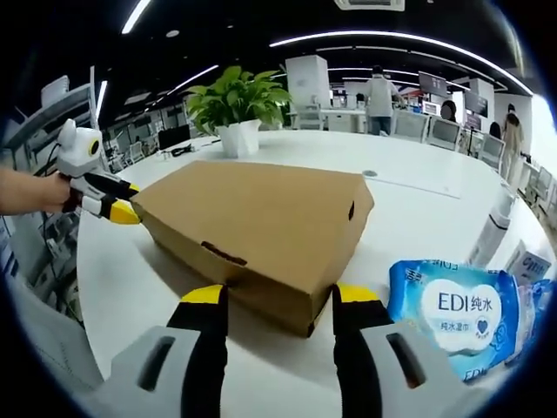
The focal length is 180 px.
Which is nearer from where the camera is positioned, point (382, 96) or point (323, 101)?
point (382, 96)

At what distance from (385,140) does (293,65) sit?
5286 mm

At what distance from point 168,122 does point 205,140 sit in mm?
5972

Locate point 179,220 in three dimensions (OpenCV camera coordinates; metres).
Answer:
(-0.086, 0.013, 0.142)

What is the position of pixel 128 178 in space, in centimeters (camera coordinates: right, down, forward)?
(-84.0, -15.4, 75.7)

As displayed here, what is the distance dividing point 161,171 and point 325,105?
210.23 inches

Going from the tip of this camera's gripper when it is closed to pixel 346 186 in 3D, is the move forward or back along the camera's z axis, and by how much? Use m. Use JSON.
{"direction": "forward", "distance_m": 0.024}

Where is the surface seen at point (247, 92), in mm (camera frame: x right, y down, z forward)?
(-107, -381, 529)

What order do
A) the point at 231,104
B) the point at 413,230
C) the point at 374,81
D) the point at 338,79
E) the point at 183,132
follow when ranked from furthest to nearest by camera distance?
the point at 338,79 → the point at 183,132 → the point at 374,81 → the point at 231,104 → the point at 413,230

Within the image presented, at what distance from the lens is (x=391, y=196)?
12.14 inches

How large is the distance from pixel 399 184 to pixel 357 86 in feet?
21.39

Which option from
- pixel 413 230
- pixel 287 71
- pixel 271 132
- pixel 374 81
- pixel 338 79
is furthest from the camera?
pixel 338 79

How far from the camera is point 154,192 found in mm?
207

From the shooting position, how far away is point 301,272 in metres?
0.09

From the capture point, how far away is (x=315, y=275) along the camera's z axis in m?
0.08

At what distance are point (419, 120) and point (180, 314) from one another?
2.28 meters

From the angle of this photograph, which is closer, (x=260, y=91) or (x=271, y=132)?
(x=260, y=91)

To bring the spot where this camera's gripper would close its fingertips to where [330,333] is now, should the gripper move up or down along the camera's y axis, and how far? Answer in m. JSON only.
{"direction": "down", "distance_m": 0.058}

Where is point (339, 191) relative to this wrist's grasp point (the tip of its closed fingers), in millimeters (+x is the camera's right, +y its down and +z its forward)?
(39, -67, 19)

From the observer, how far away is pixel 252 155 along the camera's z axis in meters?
0.65

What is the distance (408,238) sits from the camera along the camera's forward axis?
211 mm

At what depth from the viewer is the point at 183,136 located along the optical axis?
8.074 feet

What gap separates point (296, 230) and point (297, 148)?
1.982ft

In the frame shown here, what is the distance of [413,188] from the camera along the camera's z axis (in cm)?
32.4

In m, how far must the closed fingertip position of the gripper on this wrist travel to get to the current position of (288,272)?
0.05

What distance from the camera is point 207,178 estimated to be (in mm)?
215
